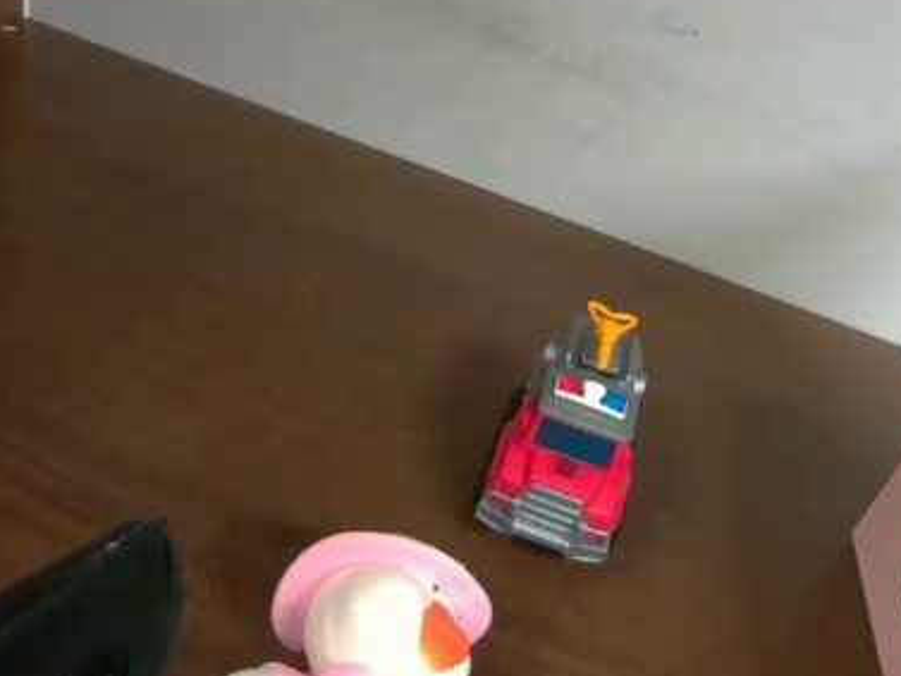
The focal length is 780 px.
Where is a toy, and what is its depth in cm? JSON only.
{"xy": [553, 495], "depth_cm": 30.8}
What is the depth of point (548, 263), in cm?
56.2
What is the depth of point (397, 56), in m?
0.61
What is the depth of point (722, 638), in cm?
31.9
